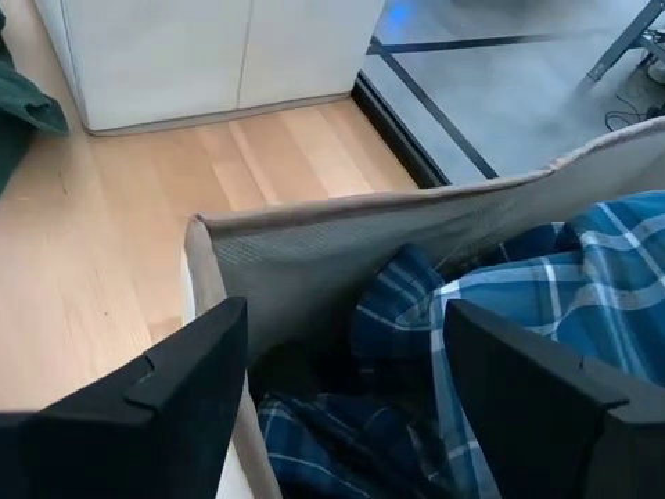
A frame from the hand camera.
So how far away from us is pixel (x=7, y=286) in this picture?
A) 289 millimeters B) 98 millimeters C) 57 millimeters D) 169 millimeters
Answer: A) 289 millimeters
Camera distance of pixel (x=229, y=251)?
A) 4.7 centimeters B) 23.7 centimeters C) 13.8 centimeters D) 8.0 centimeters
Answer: C) 13.8 centimeters
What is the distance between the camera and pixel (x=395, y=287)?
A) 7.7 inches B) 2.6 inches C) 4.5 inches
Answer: A) 7.7 inches
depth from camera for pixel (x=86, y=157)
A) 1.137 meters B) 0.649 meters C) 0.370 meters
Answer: C) 0.370 meters
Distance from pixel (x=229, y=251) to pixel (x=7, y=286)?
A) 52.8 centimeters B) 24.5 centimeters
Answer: B) 24.5 centimeters
